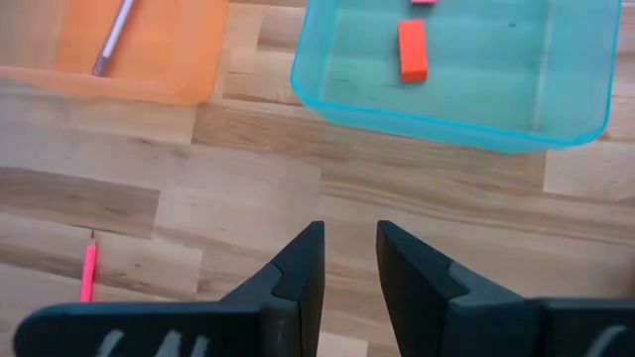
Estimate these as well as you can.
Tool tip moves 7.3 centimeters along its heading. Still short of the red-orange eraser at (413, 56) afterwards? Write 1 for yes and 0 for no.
1

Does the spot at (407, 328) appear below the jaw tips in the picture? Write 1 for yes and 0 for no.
1.

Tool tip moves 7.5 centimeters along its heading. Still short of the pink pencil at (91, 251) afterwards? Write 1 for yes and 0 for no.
1

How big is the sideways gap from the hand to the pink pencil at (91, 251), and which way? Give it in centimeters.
Maybe 21.5 centimeters to the left.

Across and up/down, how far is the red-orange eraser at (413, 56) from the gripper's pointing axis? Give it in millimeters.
You'd move 60 millimeters to the right and 58 millimeters up.

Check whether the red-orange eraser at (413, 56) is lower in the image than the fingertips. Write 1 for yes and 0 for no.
0.

